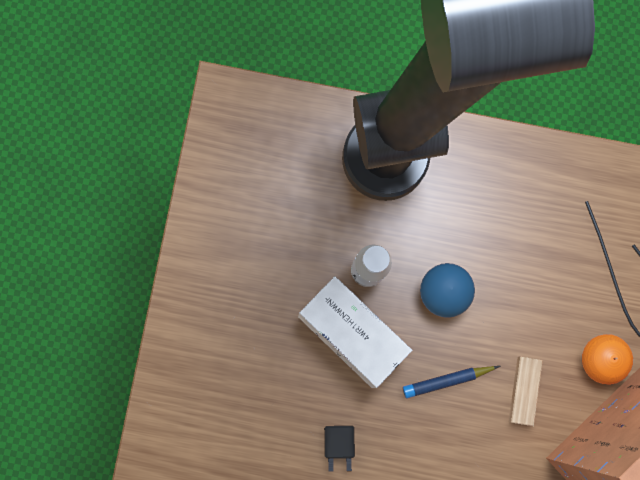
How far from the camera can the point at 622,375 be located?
1348 mm

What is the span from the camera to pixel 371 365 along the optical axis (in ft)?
4.287

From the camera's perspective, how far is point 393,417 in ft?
4.523

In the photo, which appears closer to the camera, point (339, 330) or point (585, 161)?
point (339, 330)

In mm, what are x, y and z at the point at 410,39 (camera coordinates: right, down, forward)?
(179, -397, 2212)

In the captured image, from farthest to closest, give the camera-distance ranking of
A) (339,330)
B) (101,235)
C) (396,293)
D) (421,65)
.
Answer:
(101,235) → (396,293) → (339,330) → (421,65)

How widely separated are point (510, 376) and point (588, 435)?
5.00 inches

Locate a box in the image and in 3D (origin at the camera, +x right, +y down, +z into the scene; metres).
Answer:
[354,333], at (0.041, 0.110, 1.311)

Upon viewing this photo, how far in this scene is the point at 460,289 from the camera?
4.386ft

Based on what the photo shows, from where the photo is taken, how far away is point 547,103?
220.5 centimetres

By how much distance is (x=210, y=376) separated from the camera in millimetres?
1377

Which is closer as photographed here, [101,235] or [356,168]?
[356,168]

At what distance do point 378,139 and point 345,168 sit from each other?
7.75 inches

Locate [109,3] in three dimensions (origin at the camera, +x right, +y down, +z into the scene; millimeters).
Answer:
(-415, -466, 2200)

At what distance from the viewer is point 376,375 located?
1.305 metres

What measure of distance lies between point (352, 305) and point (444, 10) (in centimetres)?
67.9

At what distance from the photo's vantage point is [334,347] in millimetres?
1314

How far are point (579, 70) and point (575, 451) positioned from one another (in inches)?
43.80

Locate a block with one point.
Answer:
[525, 391]
